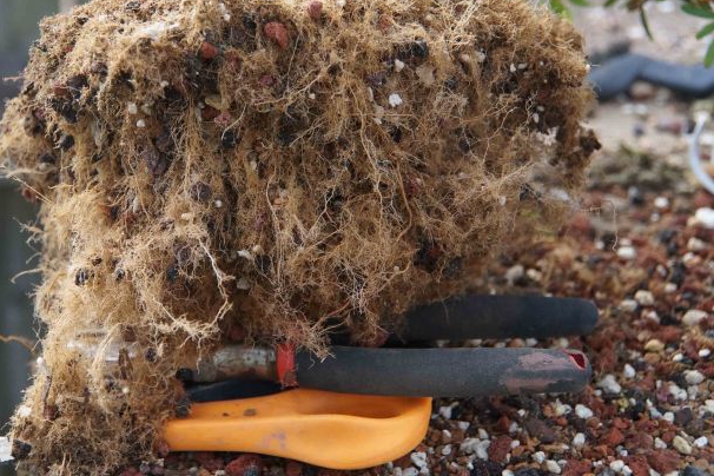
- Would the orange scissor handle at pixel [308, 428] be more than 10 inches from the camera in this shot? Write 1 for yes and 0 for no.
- 1
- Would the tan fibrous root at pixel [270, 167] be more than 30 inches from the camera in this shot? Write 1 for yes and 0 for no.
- 0
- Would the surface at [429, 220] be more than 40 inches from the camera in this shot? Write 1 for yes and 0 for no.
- 0
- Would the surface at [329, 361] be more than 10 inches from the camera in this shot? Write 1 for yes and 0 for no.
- 1
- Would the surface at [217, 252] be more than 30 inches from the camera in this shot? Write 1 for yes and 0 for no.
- 0
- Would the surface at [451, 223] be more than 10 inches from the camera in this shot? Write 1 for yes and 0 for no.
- 1
